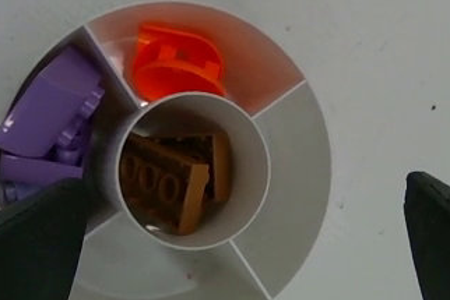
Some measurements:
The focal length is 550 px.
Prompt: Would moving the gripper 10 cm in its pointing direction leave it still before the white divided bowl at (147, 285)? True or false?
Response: false

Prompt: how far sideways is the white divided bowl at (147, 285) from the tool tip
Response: left: 5.9 cm

